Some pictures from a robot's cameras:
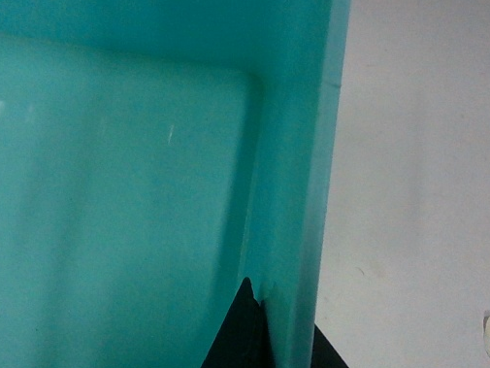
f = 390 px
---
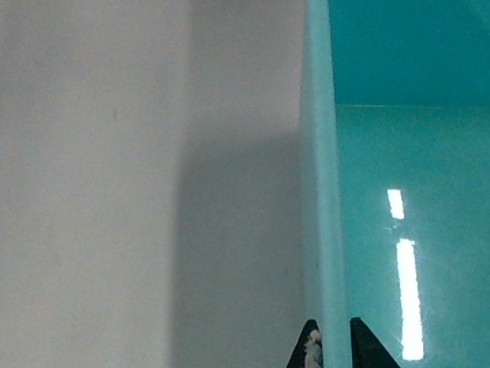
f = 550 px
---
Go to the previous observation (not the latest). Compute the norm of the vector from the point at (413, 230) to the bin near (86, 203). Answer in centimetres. 14.5
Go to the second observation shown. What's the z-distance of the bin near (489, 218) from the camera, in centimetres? 19.2
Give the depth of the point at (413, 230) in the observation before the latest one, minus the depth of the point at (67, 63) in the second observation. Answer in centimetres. -5.9
